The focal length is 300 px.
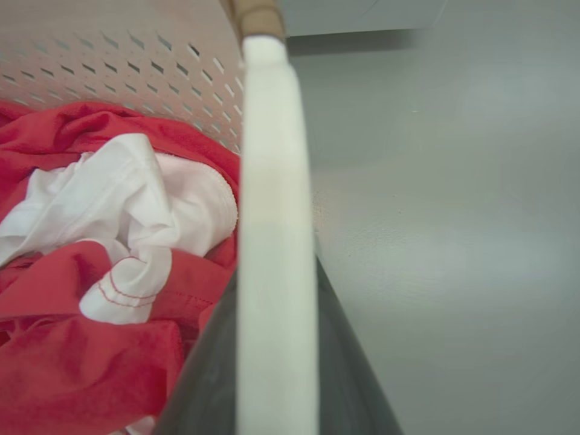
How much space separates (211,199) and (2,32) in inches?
4.38

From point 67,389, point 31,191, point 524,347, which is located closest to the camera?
point 67,389

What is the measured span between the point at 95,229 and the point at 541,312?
0.829ft

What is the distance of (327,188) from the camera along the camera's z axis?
20.6 cm

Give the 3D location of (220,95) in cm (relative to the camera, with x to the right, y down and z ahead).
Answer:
(-3.3, -5.7, 14.5)

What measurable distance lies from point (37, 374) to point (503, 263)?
0.248m

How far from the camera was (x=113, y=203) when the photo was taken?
133mm

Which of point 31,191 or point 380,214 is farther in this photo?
point 380,214

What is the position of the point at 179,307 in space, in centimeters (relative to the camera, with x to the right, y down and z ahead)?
(-4.9, 4.0, 12.9)

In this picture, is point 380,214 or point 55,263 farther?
point 380,214

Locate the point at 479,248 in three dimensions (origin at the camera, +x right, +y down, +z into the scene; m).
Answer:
(0.121, 0.019, 0.187)

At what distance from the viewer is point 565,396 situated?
16.2 centimetres

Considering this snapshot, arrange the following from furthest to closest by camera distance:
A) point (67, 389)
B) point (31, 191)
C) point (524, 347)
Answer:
point (524, 347), point (31, 191), point (67, 389)

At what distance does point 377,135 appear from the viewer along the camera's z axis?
209 mm

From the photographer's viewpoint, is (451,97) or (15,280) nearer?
(15,280)

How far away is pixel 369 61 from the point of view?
0.220m

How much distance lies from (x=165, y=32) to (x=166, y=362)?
5.25 inches

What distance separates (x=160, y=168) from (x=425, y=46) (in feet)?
0.655

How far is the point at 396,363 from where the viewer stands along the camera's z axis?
180mm

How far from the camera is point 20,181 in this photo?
14.7cm

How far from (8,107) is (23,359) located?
132mm

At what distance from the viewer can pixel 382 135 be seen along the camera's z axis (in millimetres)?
209

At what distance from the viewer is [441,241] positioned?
0.191 meters
